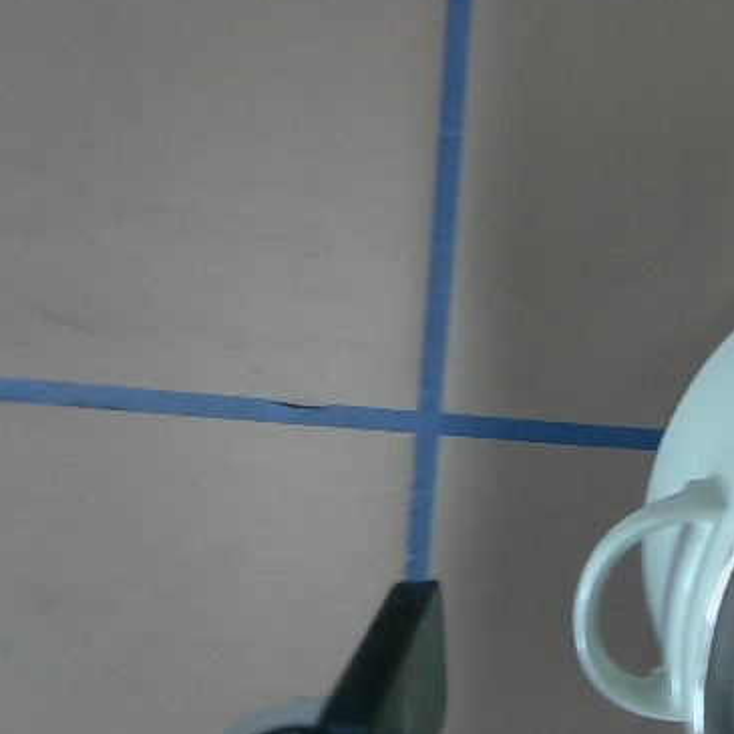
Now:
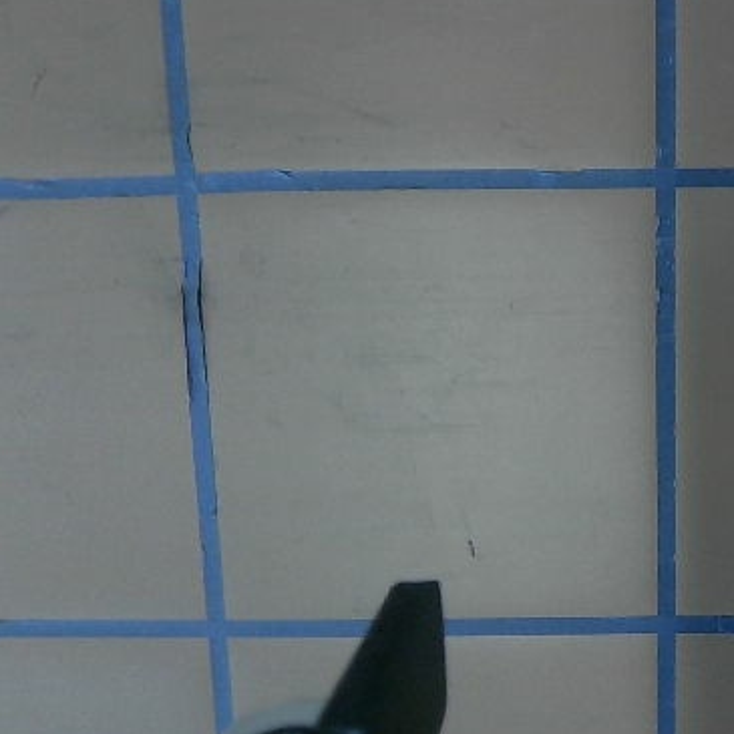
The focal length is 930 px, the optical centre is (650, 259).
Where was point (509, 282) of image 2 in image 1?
[227, 527]
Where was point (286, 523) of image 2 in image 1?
out of view
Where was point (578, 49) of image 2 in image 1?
[332, 266]
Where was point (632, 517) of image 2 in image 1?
out of view
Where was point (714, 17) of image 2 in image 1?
[503, 246]
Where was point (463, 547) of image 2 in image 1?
out of view
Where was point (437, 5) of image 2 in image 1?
[156, 195]
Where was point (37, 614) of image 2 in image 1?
out of view
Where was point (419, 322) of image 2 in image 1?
[110, 564]
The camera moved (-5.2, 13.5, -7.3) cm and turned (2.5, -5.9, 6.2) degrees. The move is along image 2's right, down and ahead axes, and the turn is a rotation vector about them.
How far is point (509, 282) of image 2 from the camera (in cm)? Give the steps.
Same point in image 1: (227, 527)
Lens distortion: small
Without the rotation = (227, 527) rotated by (-2.5, 5.9, -6.2) degrees = (365, 598)
Shift in y = 598 − 282 = 316 px
Pixels from centre = 598 − 259 = 339 px
Depth = (focal length × move down − pixels from centre × move ahead) / shift = (930 × 13.5 − 339 × (-7.3)) / 316 = (12555 − (-2474.7)) / 316 = 15029.7 / 316 = 47.6 cm
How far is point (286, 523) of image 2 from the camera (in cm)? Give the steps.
Same point in image 1: out of view, so can't triangulate
Depth ≈ 49.1 cm
